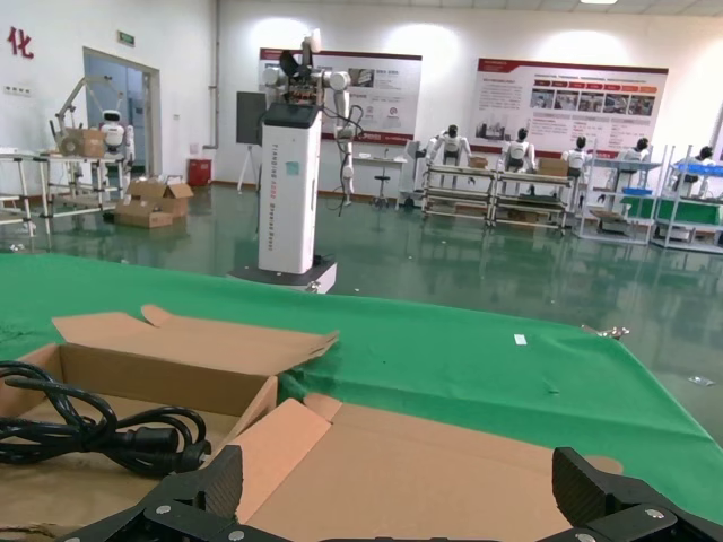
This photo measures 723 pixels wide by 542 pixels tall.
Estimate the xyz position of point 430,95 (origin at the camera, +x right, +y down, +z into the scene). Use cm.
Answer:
(96.9, -257.9, 637.8)

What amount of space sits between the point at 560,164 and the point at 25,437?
6.273m

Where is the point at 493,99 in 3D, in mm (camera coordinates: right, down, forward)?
(1840, -2478, 6278)

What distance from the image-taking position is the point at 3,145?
4367 millimetres

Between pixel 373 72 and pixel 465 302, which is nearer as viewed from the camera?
pixel 465 302

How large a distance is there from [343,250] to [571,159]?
133.04 inches

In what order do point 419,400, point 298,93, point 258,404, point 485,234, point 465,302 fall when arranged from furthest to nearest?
point 485,234, point 465,302, point 298,93, point 419,400, point 258,404

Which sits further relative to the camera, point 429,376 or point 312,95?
point 312,95

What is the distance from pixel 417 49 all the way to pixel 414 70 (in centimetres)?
29.2

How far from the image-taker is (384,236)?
498.5cm

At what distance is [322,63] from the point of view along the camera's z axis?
6423 mm

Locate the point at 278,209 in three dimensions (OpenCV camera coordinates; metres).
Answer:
(-0.495, -0.372, 2.569)

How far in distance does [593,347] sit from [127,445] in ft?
2.123

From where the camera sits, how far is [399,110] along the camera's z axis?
6.445 meters

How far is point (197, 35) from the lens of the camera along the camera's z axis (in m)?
6.399

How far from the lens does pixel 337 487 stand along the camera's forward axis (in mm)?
346

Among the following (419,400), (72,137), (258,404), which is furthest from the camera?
(72,137)

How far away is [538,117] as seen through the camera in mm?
6230

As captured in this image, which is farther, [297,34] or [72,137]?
[297,34]

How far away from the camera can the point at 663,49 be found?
5.811m

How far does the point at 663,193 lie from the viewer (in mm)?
5337

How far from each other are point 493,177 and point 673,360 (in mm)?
3707

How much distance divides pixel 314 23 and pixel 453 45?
2.022 metres
